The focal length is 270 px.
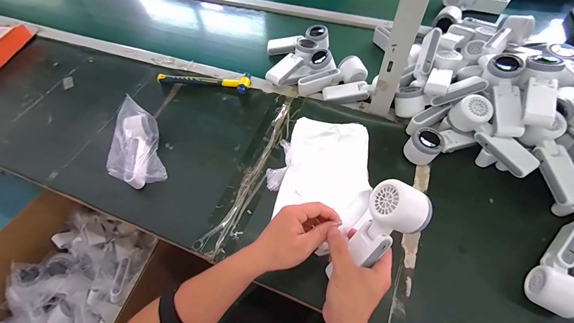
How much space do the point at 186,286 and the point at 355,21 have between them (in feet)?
2.659

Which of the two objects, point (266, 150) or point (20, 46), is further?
point (20, 46)

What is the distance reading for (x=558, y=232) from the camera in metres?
0.459

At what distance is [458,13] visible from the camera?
71.8cm

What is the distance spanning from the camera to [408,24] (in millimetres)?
424

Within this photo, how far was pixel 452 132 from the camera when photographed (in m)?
0.536

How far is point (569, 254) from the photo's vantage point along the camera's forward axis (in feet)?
1.333

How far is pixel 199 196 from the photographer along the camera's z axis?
55.3 centimetres

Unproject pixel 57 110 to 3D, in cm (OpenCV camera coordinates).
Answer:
(-59.4, -13.2, 70.0)

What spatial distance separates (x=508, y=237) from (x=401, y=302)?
221 mm

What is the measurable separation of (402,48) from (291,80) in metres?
0.283

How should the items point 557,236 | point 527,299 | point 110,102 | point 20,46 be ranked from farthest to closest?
point 20,46
point 110,102
point 557,236
point 527,299

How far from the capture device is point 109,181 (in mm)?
583

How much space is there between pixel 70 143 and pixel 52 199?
0.752ft

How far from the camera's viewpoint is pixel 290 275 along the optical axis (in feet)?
1.844

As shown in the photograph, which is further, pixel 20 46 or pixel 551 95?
pixel 20 46

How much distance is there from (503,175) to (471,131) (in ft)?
0.353

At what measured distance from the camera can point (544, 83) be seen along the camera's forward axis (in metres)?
0.473

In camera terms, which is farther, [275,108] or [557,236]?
[275,108]

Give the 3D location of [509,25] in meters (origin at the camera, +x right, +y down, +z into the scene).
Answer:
(0.505, -0.307, 0.612)

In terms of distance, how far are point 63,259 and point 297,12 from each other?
0.993m

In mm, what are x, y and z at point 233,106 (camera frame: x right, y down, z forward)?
(-131, -134, 663)

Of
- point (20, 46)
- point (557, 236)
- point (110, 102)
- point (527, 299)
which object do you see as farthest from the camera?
point (20, 46)
